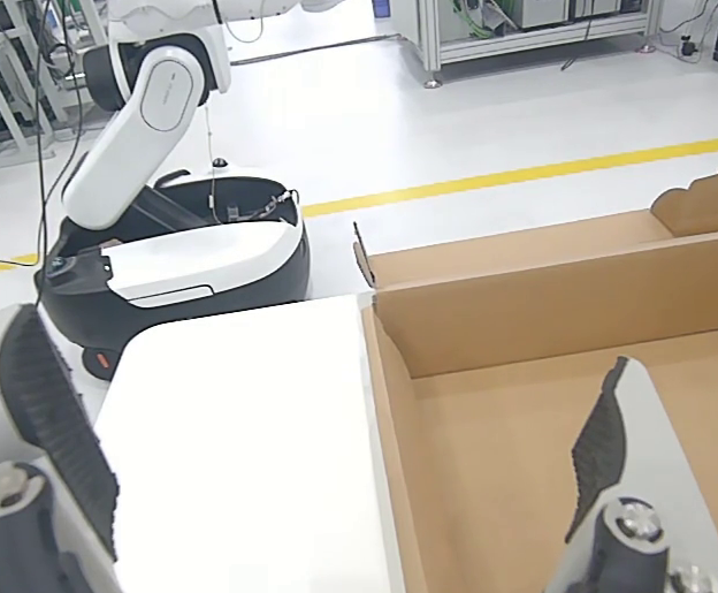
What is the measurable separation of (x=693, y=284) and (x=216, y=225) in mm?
1350

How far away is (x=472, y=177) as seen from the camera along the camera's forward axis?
2.159 m

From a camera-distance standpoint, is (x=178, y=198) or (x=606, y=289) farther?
(x=178, y=198)

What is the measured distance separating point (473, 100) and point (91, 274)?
2071mm

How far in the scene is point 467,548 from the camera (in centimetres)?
27.5

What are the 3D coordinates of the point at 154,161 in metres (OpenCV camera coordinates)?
(-0.486, -0.321, 1.302)

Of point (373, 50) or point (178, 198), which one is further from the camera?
point (373, 50)

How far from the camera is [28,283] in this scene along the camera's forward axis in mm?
1987

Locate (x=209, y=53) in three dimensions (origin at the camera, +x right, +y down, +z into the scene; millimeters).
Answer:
(-329, -536, 1224)

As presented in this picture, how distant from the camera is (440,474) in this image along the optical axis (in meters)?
0.314

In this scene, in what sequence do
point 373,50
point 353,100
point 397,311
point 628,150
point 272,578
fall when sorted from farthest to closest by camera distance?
point 373,50, point 353,100, point 628,150, point 397,311, point 272,578

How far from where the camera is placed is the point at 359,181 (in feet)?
7.455

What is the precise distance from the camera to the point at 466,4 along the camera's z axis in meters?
2.948

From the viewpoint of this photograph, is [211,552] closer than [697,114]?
Yes

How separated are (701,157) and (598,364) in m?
2.063

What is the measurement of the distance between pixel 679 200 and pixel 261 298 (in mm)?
997

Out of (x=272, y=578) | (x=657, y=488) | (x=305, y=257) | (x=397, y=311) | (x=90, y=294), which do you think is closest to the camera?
(x=657, y=488)

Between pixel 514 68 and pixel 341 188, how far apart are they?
1.377m

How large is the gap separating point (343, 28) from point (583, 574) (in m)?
4.482

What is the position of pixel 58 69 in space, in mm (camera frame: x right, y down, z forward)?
(-1917, -1452, 3440)

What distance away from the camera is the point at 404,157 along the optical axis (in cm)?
237.5

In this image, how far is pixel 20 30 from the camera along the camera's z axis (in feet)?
10.186

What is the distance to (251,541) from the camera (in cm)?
30.4
